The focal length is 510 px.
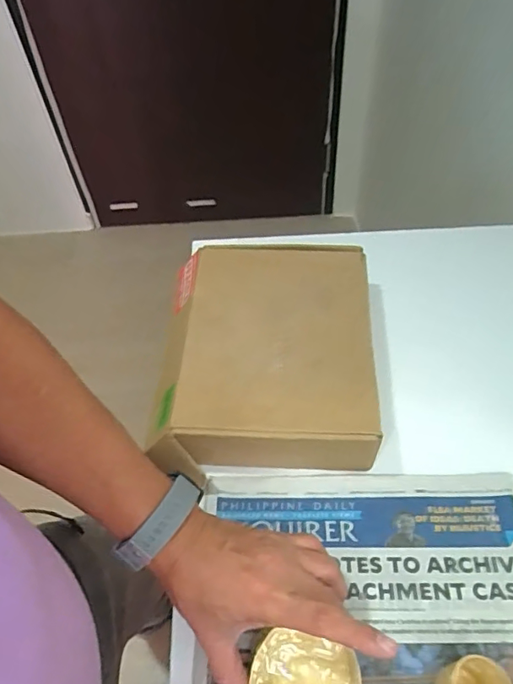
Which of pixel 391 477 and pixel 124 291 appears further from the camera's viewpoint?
pixel 124 291

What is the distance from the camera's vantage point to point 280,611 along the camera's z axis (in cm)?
34.8

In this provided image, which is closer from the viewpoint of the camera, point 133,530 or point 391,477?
point 133,530

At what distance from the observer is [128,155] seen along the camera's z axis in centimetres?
177.5

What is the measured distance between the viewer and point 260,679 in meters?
0.398

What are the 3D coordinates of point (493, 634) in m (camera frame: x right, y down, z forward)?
(0.201, 0.248, 0.417)

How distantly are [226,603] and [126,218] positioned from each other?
5.664 ft

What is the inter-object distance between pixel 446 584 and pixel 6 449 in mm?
383

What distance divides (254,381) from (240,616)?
0.227 metres

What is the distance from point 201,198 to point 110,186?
31.6 centimetres

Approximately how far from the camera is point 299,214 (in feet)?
6.297

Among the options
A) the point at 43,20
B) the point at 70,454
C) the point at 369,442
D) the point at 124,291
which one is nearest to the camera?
the point at 70,454

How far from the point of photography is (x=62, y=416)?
1.177 feet

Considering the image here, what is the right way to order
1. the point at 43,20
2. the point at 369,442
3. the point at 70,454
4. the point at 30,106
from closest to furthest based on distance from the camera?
the point at 70,454, the point at 369,442, the point at 43,20, the point at 30,106

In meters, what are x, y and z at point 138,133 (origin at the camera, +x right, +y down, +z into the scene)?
(-0.388, -0.686, 1.736)

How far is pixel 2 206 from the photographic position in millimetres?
1805

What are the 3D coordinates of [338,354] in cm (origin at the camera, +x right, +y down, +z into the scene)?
(8.5, 1.3, 52.3)

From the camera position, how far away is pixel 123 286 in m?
1.876

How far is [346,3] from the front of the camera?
110.3 cm

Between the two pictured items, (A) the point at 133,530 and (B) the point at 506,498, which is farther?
(B) the point at 506,498

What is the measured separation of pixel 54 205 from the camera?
1.850 meters

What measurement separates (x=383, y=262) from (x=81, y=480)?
0.566 metres

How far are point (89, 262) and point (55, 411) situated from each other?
5.415 feet
